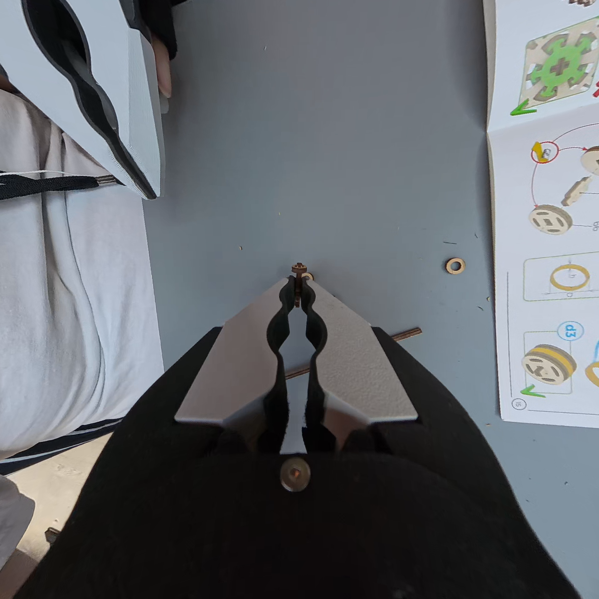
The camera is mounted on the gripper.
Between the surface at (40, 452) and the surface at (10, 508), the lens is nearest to the surface at (10, 508).
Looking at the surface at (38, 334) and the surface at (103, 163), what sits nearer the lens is the surface at (103, 163).
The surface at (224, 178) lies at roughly 183 mm from the camera.
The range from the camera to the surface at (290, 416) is 189 mm.
